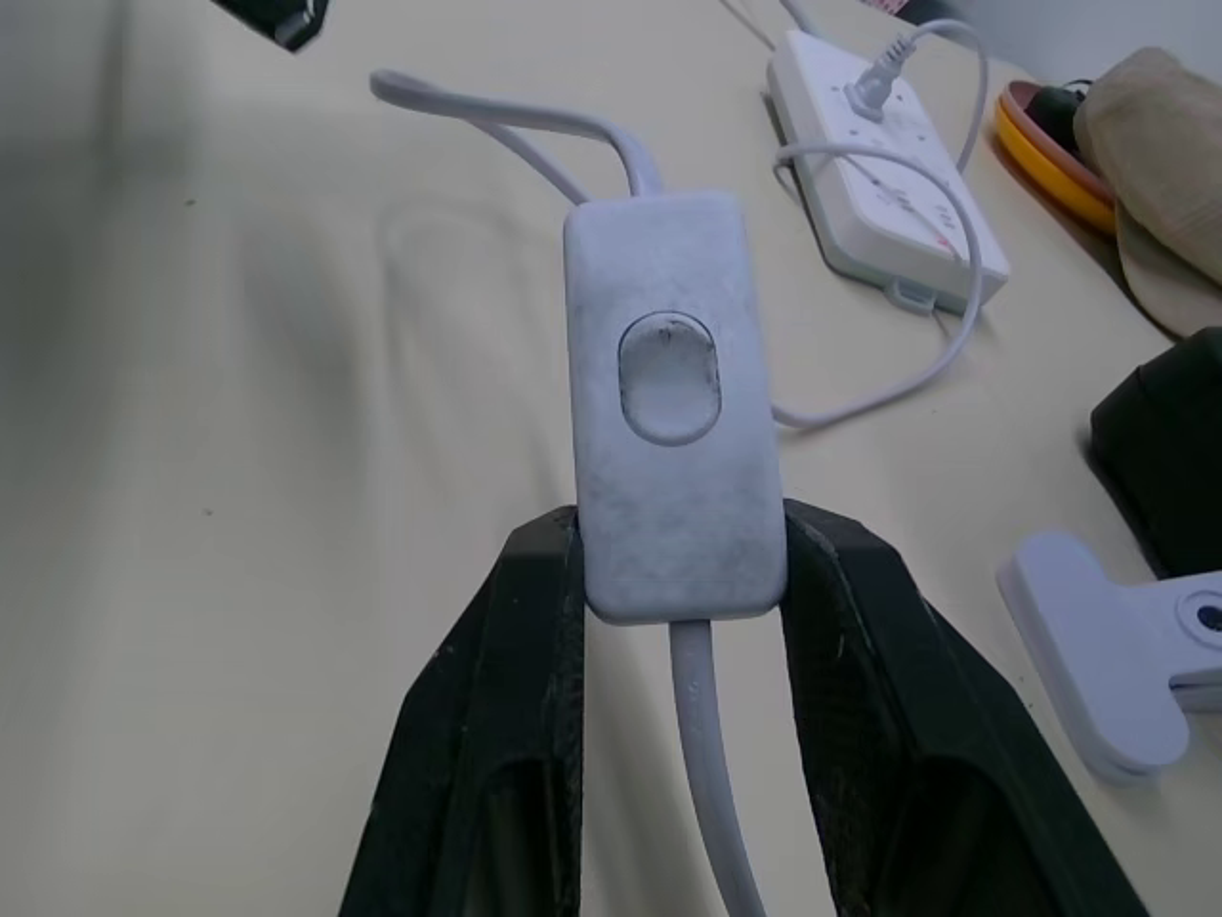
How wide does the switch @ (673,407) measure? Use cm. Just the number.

1.2

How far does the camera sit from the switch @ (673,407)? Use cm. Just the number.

8.9

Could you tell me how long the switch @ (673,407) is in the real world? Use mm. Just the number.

16

